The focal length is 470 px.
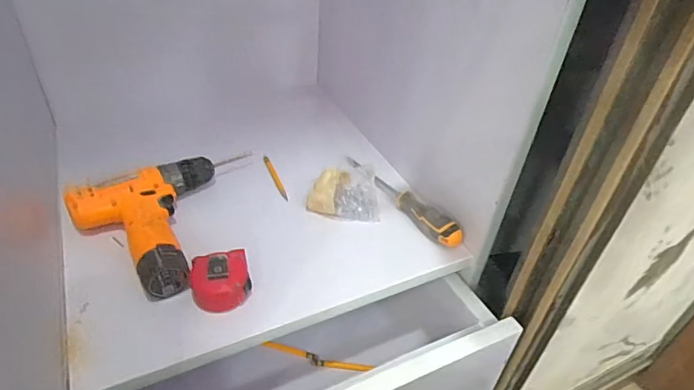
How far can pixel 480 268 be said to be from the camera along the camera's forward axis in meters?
0.619

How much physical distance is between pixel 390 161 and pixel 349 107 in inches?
5.69

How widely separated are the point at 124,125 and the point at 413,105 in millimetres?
408

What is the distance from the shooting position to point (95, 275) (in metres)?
0.530

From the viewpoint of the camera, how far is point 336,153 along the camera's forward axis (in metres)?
0.744

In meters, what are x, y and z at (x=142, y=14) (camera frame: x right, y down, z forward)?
(-0.312, -0.276, 0.712)

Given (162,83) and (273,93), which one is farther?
(273,93)

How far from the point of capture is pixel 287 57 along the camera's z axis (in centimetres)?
85.5

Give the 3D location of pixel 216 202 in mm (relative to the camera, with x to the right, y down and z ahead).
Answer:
(-173, 10, 622)

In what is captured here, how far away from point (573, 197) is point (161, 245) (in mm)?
436

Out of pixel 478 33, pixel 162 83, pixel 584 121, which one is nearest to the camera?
pixel 584 121

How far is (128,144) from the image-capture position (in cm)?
65.0

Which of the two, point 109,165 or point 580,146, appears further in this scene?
point 109,165

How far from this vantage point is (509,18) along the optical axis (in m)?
0.479

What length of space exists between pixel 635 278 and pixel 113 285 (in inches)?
25.79

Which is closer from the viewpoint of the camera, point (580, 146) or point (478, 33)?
point (580, 146)

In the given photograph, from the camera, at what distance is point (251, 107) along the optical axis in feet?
2.696

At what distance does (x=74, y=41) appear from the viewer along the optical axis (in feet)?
2.052

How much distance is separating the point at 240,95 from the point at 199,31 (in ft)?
0.393

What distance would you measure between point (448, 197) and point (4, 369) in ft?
1.656

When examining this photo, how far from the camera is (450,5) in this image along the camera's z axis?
55.9 centimetres

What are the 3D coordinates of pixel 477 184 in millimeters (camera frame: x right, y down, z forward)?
(162, -13, 581)

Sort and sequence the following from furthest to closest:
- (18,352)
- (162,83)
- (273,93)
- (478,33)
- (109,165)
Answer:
(273,93) > (162,83) > (109,165) > (478,33) > (18,352)
